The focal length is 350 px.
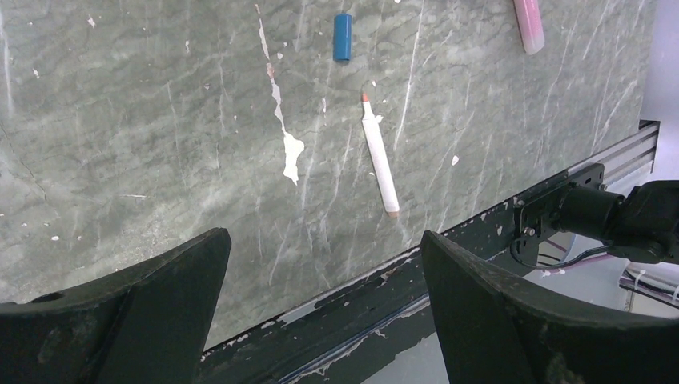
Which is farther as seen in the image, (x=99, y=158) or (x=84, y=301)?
(x=99, y=158)

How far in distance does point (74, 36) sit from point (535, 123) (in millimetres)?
436

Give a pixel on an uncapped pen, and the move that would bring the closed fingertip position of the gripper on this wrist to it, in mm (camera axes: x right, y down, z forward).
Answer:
[379,156], offset (41, -50, 146)

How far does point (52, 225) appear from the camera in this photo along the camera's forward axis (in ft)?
0.633

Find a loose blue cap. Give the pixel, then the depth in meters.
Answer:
(342, 37), 0.248 meters

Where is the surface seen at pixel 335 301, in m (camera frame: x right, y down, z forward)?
(-0.003, 0.096, 0.311)

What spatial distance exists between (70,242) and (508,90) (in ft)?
1.317

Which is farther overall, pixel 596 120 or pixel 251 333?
pixel 596 120

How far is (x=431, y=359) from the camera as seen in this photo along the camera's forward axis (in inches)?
15.72

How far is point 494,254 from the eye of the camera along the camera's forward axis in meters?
0.419

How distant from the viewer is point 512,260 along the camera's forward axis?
17.33 inches

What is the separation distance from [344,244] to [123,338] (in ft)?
0.761

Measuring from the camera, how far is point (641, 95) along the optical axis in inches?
21.12

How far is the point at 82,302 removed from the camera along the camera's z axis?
0.228 feet

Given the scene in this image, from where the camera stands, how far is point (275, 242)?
0.267m

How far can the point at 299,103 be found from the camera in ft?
0.826

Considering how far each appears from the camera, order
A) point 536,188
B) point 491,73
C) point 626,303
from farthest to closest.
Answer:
point 626,303, point 536,188, point 491,73

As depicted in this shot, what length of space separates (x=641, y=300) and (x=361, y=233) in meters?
0.709

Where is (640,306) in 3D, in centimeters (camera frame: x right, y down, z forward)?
(62.2, 23.3, 70.5)
